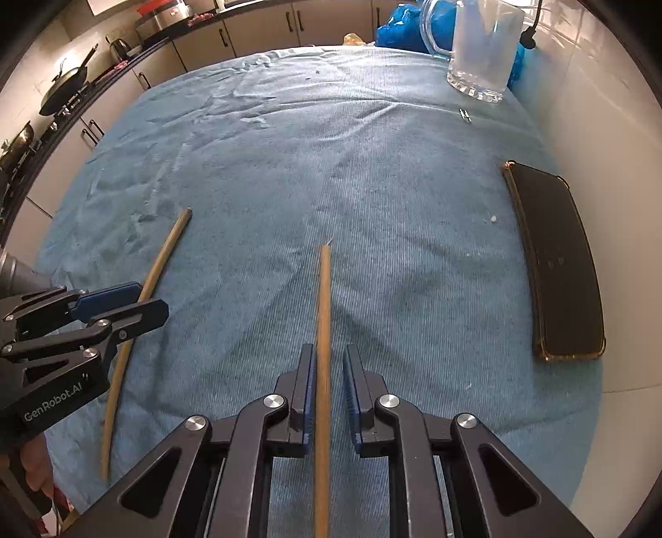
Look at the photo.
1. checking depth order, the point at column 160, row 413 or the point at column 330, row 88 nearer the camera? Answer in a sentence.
Of the point at column 160, row 413 and the point at column 330, row 88, the lower depth value goes to the point at column 160, row 413.
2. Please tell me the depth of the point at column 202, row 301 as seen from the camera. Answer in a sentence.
The distance between the camera and the point at column 202, row 301 comes out to 14.5 cm.
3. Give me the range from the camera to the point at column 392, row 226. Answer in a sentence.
The camera is separated from the point at column 392, row 226 by 15.0 cm.
